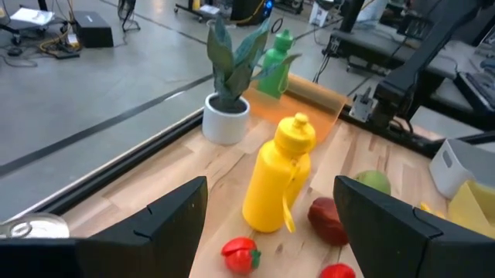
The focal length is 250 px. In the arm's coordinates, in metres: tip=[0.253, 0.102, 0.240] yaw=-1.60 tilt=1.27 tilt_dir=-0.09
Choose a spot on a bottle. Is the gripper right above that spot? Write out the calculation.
Bottle: at (282, 167)
Spot straight below the gripper: below the image
Offset right in the image: about 0.053 m
Offset up in the image: about 0.148 m
Image right, in the arm's axes = (cos(yaw), sin(yaw)) = (cos(-1.60), sin(-1.60)) = (-0.029, -1.000)
Image up, in the arm's axes = (-sin(yaw), cos(yaw)) = (1.000, -0.029)
Move = offset right * image right + offset up * image up = 0.053 * (-0.029, -1.000) + 0.148 * (1.000, -0.029) = (0.146, -0.057) m
Goal = tip + move = (0.253, 0.102) + (0.146, -0.057) = (0.399, 0.045) m
Length of the move = sqrt(0.146^2 + (-0.057)^2) = 0.157 m
Lined up (within 0.02 m)? 0.157 >= 0.02, so no
